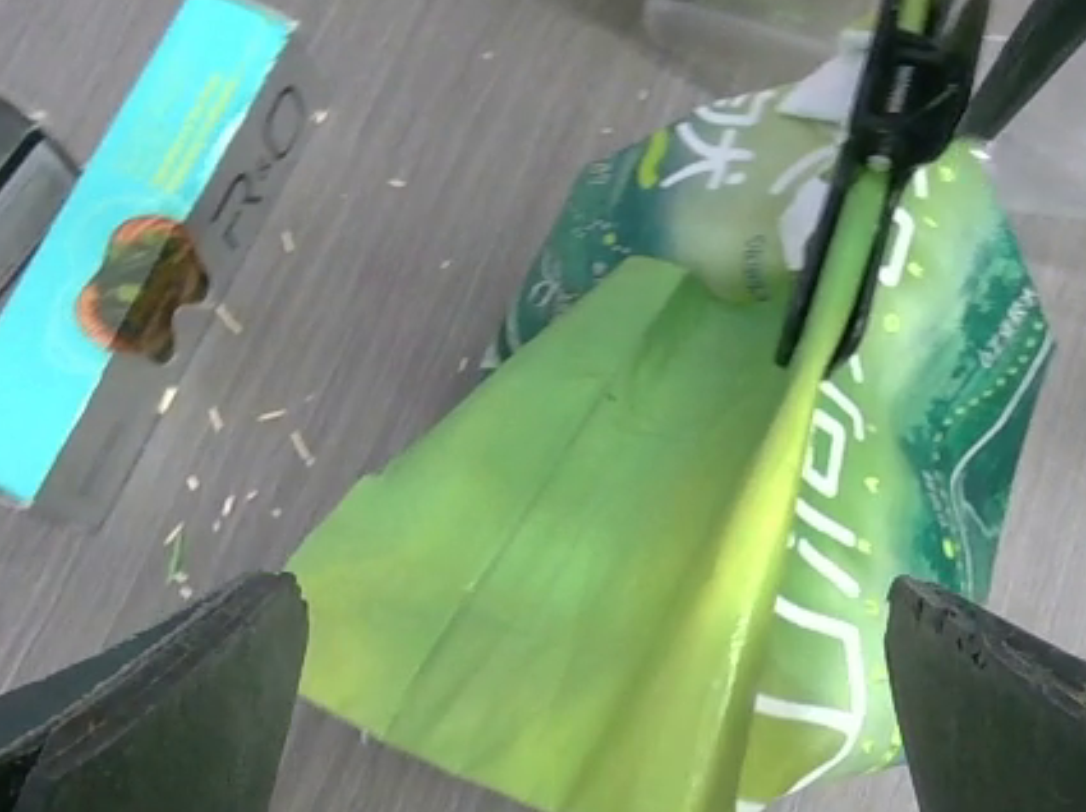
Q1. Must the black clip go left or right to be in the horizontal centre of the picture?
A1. Left

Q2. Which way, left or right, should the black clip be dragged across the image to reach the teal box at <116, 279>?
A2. Left

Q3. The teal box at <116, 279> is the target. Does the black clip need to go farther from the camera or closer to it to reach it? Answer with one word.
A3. Farther

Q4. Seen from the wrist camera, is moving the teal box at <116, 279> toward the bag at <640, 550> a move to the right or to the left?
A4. Right

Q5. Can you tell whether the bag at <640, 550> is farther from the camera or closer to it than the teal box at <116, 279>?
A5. Closer

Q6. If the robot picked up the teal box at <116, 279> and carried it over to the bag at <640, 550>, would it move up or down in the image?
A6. Down

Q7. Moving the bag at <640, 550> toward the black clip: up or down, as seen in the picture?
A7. Up

